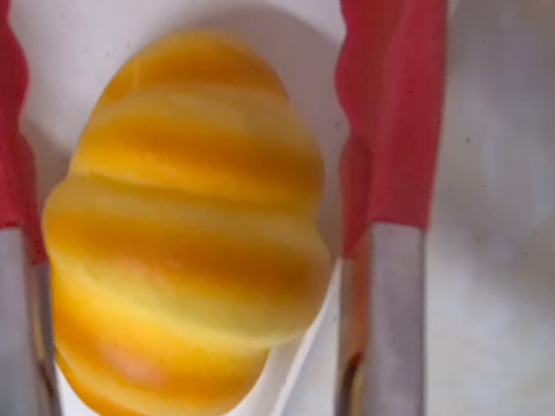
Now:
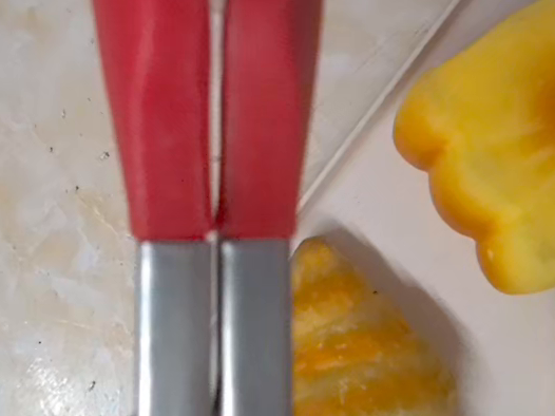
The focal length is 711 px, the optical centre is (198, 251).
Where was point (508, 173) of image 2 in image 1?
out of view
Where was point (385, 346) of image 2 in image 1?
out of view
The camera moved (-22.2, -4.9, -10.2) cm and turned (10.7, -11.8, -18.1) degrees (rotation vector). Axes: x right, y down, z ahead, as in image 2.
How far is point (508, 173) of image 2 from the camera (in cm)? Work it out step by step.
Same point in image 1: out of view, so can't triangulate
Estimated depth ≈ 27.3 cm
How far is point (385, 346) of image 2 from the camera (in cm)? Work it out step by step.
Same point in image 1: out of view, so can't triangulate
Estimated depth ≈ 29.1 cm
